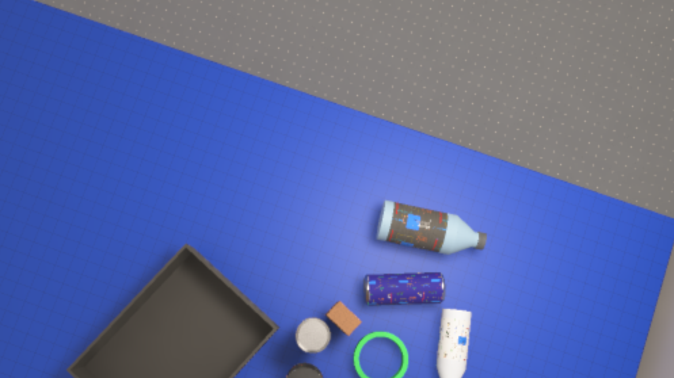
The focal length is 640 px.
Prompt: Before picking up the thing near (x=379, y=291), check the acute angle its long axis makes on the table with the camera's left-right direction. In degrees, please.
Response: 2

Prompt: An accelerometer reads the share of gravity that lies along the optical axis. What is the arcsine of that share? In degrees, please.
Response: 79

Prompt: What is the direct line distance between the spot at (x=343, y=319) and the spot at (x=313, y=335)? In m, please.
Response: 0.060

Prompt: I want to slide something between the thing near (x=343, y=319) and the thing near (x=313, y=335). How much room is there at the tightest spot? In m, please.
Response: 0.011

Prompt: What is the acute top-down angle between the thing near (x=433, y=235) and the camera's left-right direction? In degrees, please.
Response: 12

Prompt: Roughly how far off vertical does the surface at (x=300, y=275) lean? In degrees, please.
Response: 90

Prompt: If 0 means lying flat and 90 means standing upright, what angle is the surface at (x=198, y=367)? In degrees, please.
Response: 0

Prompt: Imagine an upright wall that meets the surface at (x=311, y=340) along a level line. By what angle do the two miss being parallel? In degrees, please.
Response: 89

